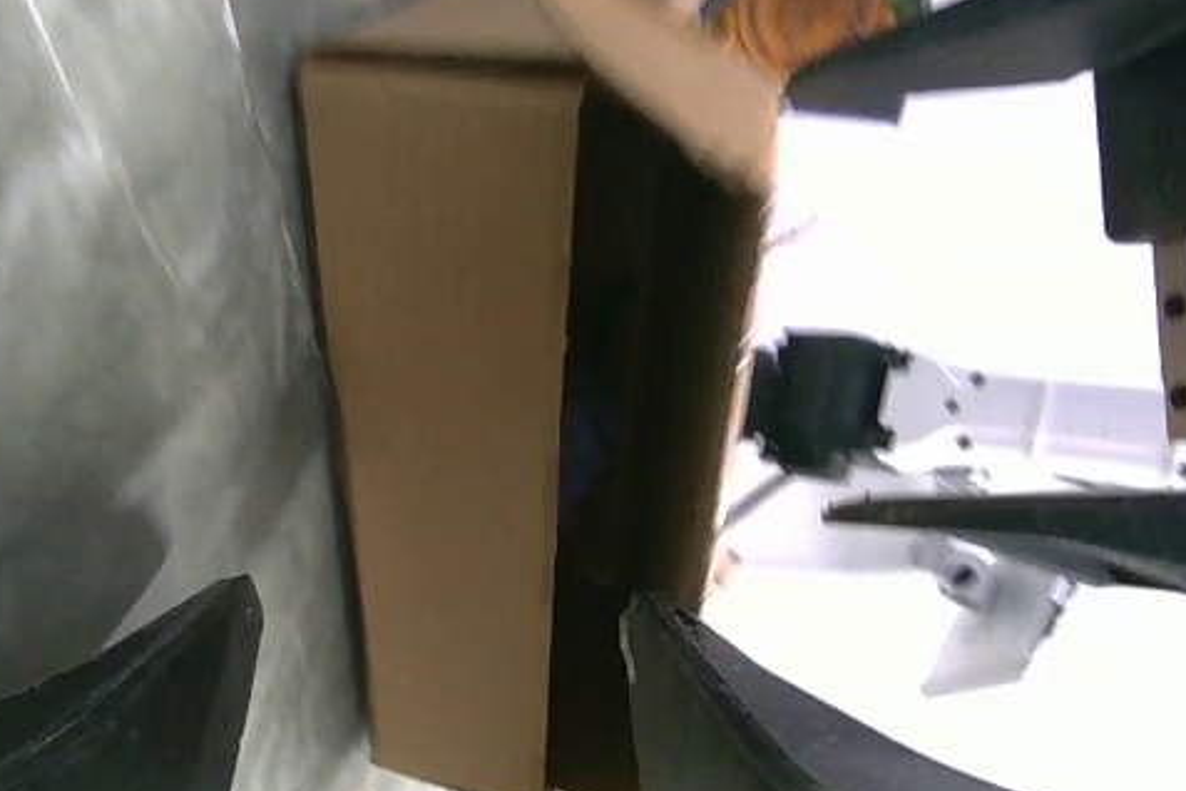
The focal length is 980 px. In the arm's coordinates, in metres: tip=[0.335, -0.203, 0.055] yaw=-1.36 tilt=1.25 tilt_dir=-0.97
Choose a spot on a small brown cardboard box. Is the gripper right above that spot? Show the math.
Small brown cardboard box: pixel (538, 150)
Spot straight below the gripper: (189, 549)
Error right in the image ≈ 0.036 m
Error up in the image ≈ 0.061 m
Image right, in the arm's axes = (cos(yaw), sin(yaw)) = (cos(-1.36), sin(-1.36)) = (0.209, -0.978)
Image up, in the arm's axes = (-sin(yaw), cos(yaw)) = (0.978, 0.209)
Move = error right × image right + error up × image up = 0.036 × (0.209, -0.978) + 0.061 × (0.978, 0.209) = (0.067, -0.022) m
New position = tip + move = (0.335, -0.203) + (0.067, -0.022) = (0.402, -0.225) m
Distance to move = √(0.067² + (-0.022)²) = 0.071 m
Lined up (within 0.02 m)? 0.071 ≥ 0.02, so no
